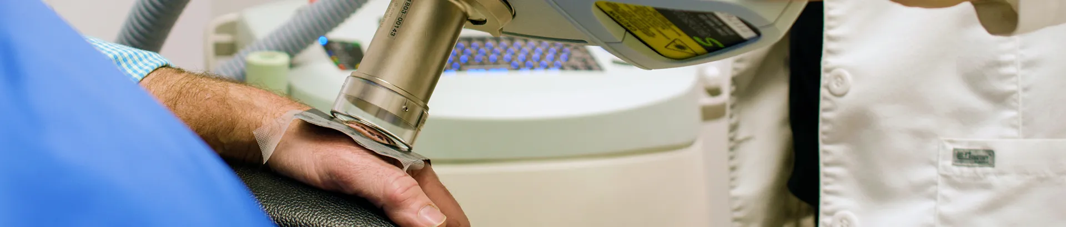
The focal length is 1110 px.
The distance between the lens and the keyboard with blue keys seen at <517, 55> is 134.1 centimetres.
The clear adhesive tape on arm seen at <327, 121> lies at roughly 77.9 centimetres from the camera.
In camera coordinates, point <999, 110> has a depth of 96.2 centimetres.
In camera coordinates, point <904, 176> has a depth of 100.5 centimetres.
Looking through the camera, point <462, 103> is about 119.8 centimetres away.
